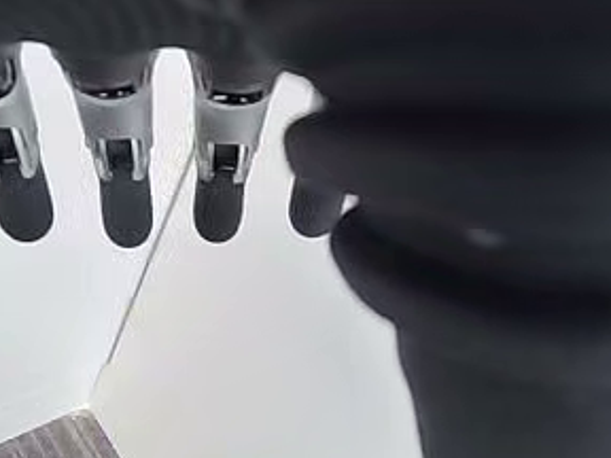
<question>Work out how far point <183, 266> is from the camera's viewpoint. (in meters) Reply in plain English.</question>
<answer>Depth: 0.533 m.</answer>
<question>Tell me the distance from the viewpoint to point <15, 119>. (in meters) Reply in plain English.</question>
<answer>Roughly 0.134 m.</answer>
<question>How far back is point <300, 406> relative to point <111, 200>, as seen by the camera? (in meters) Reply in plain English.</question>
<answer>0.276 m behind.</answer>
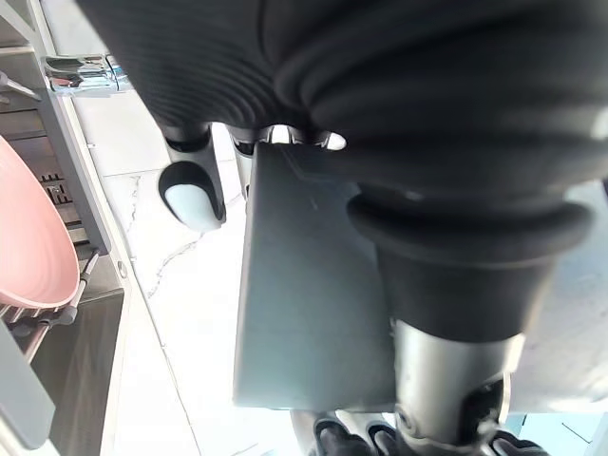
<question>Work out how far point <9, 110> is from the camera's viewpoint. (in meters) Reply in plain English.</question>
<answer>Depth: 0.310 m.</answer>
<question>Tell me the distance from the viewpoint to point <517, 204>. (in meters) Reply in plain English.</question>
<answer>Roughly 0.050 m.</answer>
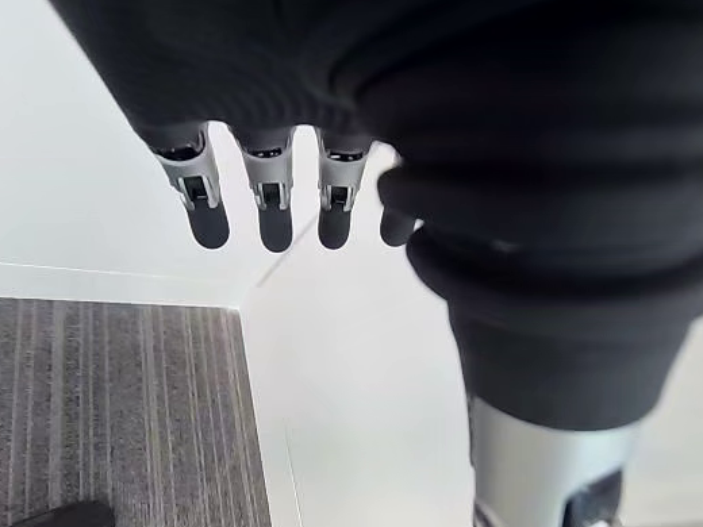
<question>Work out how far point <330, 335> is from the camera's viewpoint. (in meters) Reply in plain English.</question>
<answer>Depth: 0.540 m.</answer>
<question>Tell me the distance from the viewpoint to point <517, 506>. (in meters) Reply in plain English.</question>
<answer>Roughly 0.067 m.</answer>
